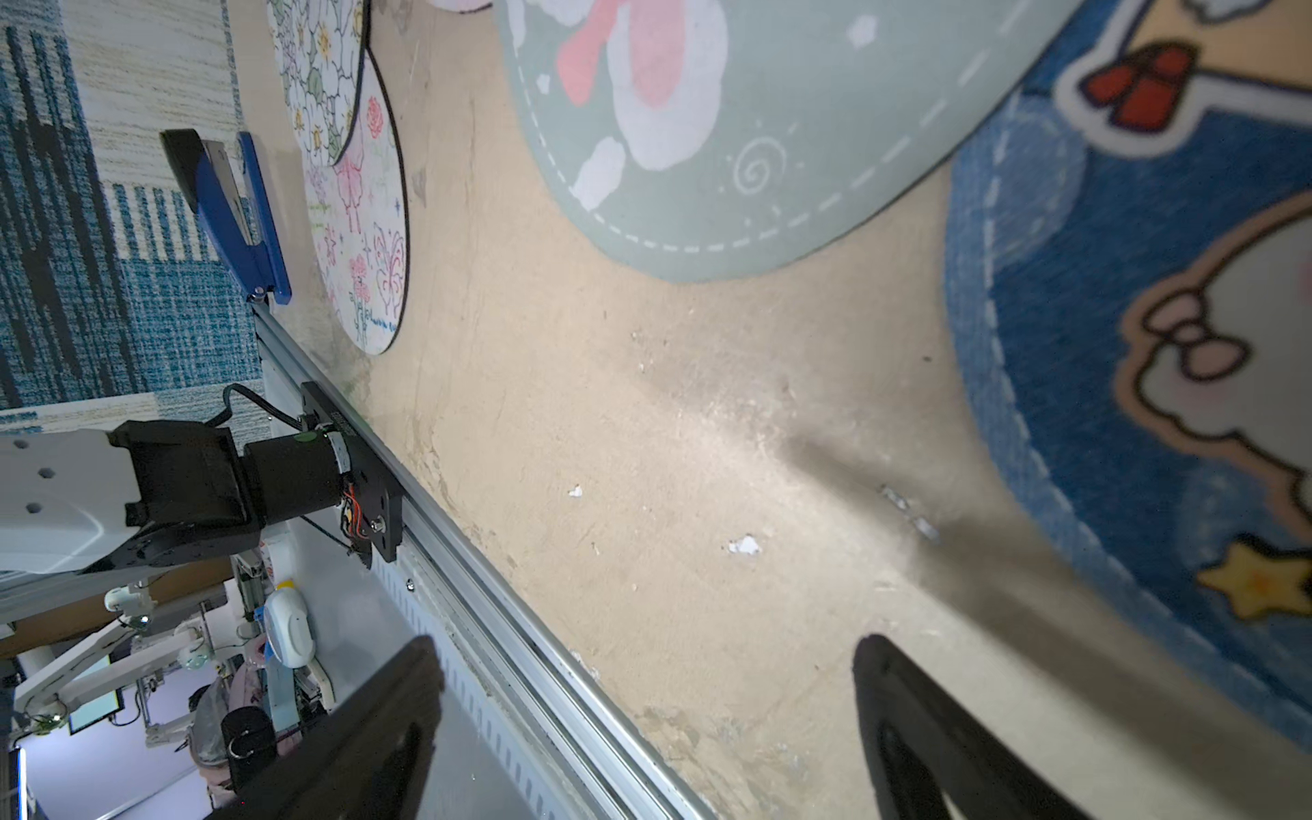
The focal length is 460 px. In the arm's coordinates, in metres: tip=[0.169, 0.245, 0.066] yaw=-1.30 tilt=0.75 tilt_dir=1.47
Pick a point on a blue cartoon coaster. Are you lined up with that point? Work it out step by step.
Blue cartoon coaster: at (1127, 283)
Where the gripper would land if it went straight down: (775, 558)
Error right in the image ≈ 0.062 m
Error up in the image ≈ 0.072 m
Image right, in the arm's axes = (cos(yaw), sin(yaw)) = (cos(-1.30), sin(-1.30)) = (0.267, -0.964)
Image up, in the arm's axes = (-sin(yaw), cos(yaw)) = (0.964, 0.267)
Move = error right × image right + error up × image up = 0.062 × (0.267, -0.964) + 0.072 × (0.964, 0.267) = (0.086, -0.041) m
Goal = tip + move = (0.169, 0.245) + (0.086, -0.041) = (0.255, 0.204) m
Distance to move = √(0.086² + (-0.041)²) = 0.095 m
Lined up (within 0.02 m)? 0.095 ≥ 0.02, so no
